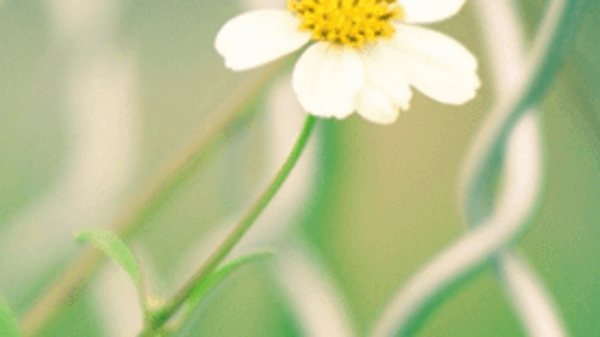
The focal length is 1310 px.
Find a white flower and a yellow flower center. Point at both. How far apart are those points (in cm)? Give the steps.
White flower: pixel (357, 38), depth ≈ 14.6 cm
Yellow flower center: pixel (346, 1), depth ≈ 14.6 cm
Offset across the image ≈ 0.4 cm
Depth offset = 14.6 − 14.6 = 0.0 cm
Distance = √(offset across the image² + depth offset²) = √(0.4² + 0.0²) = 0.4 cm
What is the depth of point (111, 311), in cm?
23.7
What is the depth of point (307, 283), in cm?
21.4
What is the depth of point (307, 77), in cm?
14.1
